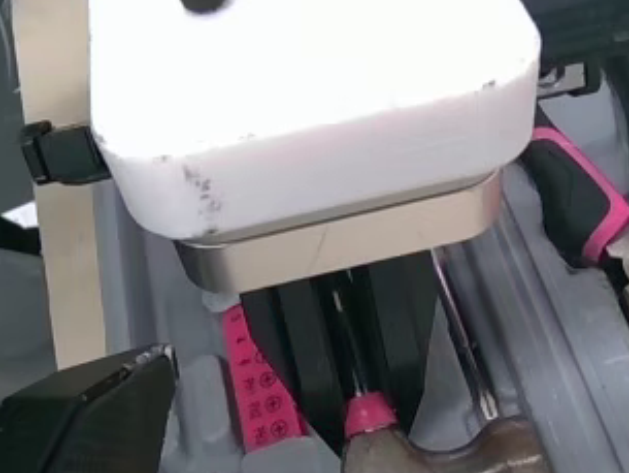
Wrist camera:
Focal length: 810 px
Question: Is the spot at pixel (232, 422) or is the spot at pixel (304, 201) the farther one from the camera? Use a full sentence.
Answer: In this photo, of the spot at pixel (232, 422) and the spot at pixel (304, 201), the more distant one is the spot at pixel (232, 422).

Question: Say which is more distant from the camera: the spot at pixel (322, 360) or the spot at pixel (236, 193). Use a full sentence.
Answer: Depth comparison of the spot at pixel (322, 360) and the spot at pixel (236, 193): the farther is the spot at pixel (322, 360).

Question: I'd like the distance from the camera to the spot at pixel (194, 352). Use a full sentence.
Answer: Looking through the camera, the spot at pixel (194, 352) is about 247 mm away.

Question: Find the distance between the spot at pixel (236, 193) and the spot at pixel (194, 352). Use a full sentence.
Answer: Measured point to point, the spot at pixel (236, 193) and the spot at pixel (194, 352) are 171 mm apart.

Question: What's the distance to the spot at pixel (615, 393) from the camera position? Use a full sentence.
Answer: The camera's distance to the spot at pixel (615, 393) comes out to 199 mm.

